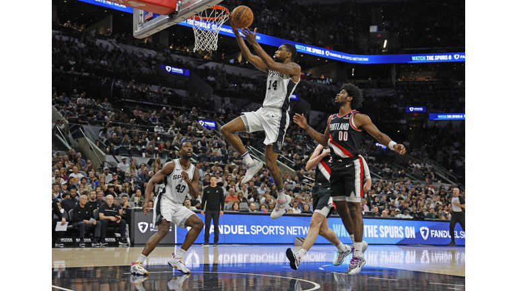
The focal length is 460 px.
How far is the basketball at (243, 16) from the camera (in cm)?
562.1
